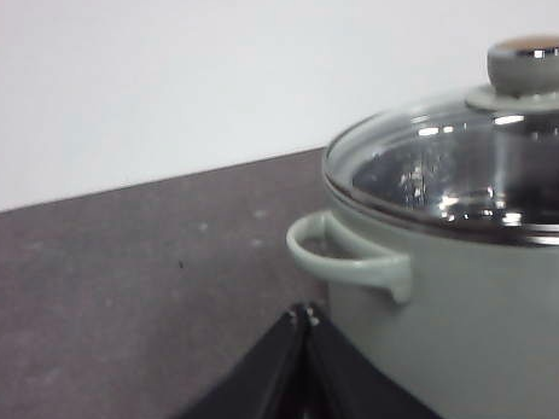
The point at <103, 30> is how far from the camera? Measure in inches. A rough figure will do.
28 in.

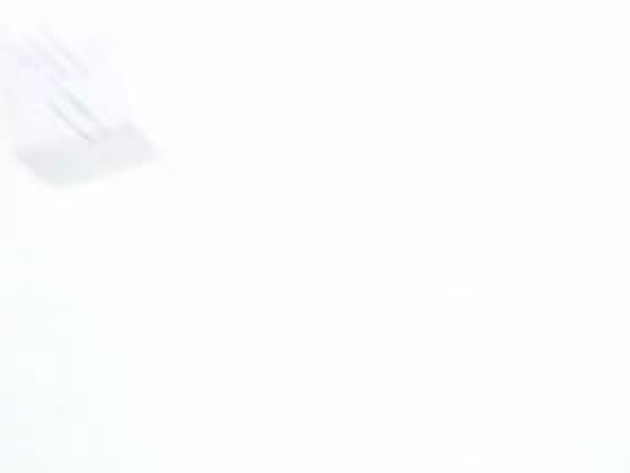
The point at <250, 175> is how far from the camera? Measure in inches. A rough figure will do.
30 in.

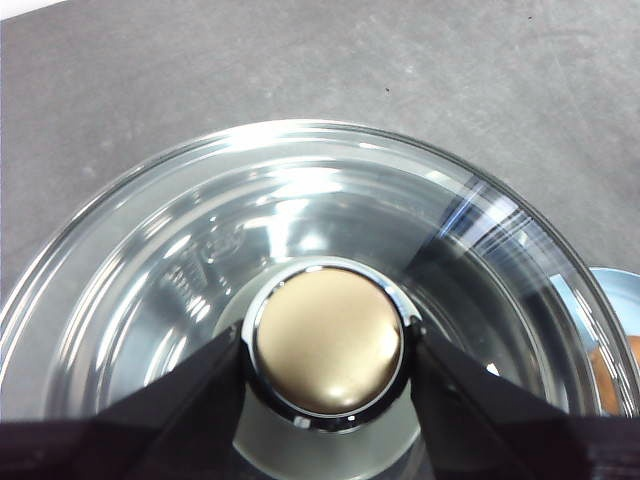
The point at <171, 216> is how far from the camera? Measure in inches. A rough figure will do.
7 in.

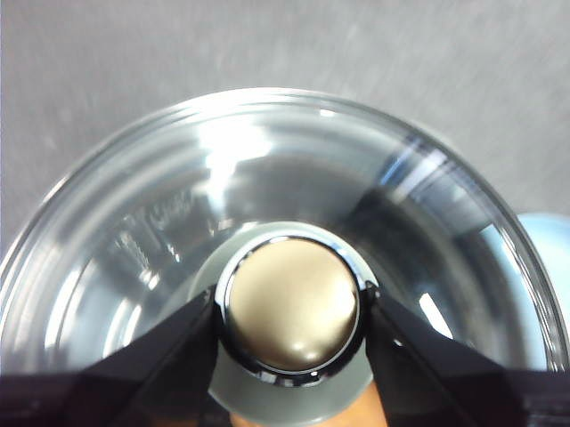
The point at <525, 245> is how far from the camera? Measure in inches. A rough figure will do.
7 in.

